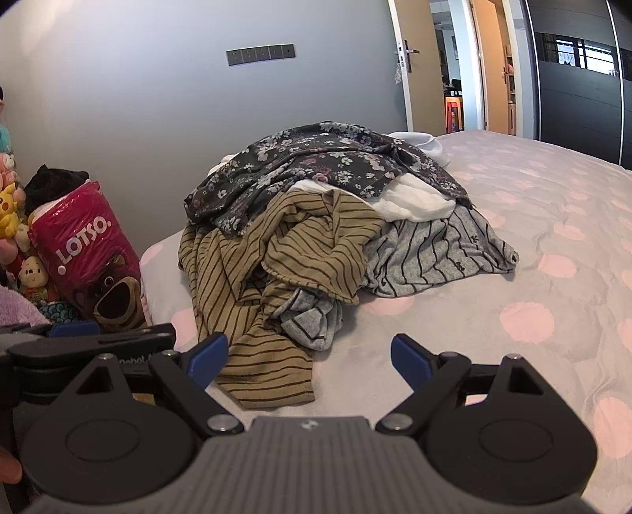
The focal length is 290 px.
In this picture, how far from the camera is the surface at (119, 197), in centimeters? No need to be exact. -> 134 centimeters
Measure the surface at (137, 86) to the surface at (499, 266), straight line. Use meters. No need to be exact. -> 1.77 meters
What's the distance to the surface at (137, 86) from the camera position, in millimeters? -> 1170 millimeters
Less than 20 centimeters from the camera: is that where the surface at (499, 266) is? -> no
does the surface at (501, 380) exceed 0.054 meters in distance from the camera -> yes
